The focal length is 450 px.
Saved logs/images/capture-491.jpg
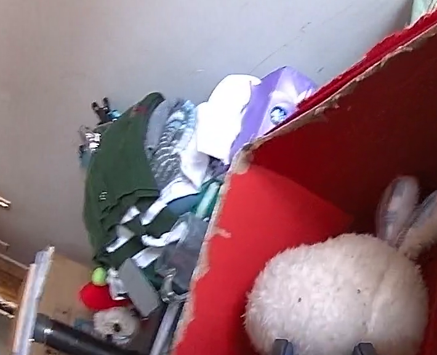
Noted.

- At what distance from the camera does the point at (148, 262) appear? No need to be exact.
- 65cm
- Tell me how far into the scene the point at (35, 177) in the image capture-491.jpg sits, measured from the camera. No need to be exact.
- 136cm
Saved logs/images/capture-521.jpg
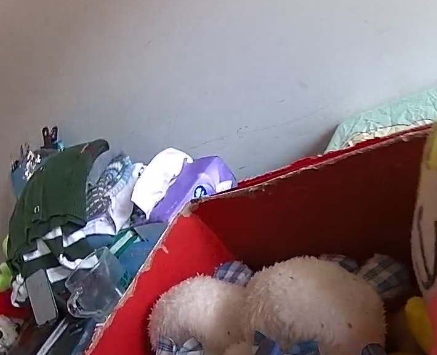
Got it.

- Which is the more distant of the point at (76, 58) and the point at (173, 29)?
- the point at (76, 58)
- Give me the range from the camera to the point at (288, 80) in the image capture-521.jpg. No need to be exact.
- 70cm
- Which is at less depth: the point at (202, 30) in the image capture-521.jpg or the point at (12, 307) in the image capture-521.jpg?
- the point at (202, 30) in the image capture-521.jpg
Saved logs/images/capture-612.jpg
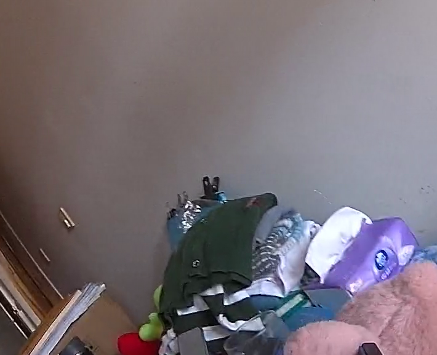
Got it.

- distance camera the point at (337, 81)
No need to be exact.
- 68cm
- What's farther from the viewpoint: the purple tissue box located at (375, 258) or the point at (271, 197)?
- the point at (271, 197)
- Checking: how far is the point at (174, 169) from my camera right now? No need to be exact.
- 107cm
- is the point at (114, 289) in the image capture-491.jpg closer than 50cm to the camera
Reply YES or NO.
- NO
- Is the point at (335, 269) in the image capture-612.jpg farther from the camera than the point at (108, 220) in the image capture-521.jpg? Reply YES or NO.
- NO
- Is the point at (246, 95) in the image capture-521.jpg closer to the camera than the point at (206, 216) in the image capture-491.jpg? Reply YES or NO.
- NO
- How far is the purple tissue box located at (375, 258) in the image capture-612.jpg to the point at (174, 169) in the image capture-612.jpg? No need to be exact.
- 59cm
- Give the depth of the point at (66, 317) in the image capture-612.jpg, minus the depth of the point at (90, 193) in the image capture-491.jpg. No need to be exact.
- 36cm
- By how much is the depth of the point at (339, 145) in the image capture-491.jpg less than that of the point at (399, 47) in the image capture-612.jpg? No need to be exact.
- 34cm
